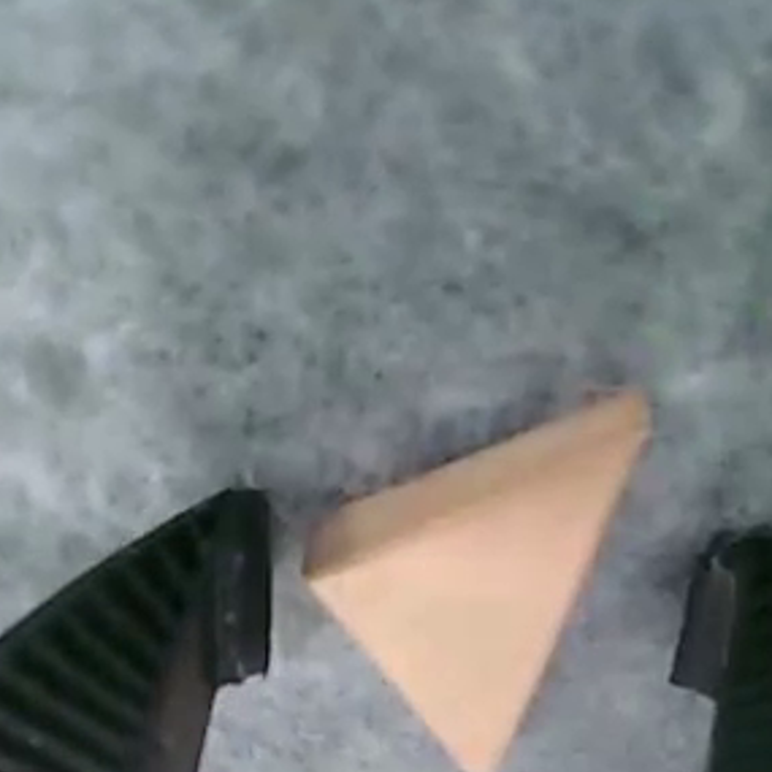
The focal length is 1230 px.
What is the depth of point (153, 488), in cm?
11.5
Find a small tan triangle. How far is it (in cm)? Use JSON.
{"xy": [480, 567], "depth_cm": 11.0}
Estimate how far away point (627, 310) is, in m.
0.103
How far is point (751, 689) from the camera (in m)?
0.094
